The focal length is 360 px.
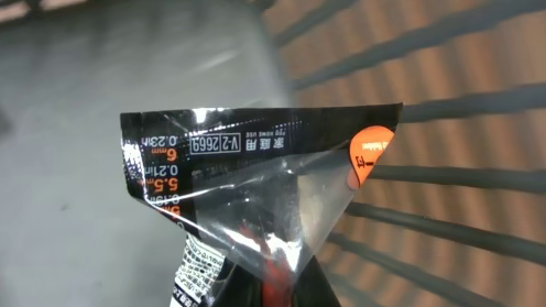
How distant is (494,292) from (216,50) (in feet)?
0.75

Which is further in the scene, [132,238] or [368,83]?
[132,238]

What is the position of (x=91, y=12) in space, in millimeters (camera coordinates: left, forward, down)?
(120, 232, -93)

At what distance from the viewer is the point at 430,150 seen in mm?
186

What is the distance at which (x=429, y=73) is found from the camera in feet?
0.56

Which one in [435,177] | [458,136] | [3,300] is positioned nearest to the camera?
[458,136]

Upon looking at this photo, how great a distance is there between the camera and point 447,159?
0.18 metres

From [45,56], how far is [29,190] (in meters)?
0.09

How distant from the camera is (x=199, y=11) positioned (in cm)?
25.6

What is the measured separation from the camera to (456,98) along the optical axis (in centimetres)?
16.3

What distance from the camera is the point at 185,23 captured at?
0.831ft

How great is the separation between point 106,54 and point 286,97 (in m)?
0.13

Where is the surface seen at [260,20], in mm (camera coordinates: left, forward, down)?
(9, 265, -100)

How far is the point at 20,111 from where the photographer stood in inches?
8.80

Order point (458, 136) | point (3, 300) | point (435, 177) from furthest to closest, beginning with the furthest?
point (3, 300)
point (435, 177)
point (458, 136)

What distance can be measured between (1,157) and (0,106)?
3.2cm

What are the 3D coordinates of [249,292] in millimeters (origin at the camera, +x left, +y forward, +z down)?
(5, 71, 27)

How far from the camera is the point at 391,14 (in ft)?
0.58

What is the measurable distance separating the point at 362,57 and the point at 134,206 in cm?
17.9

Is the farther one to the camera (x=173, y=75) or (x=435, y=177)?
(x=173, y=75)

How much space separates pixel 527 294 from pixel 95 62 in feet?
0.91

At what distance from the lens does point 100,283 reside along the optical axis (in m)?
0.24

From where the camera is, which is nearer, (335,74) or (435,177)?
(435,177)
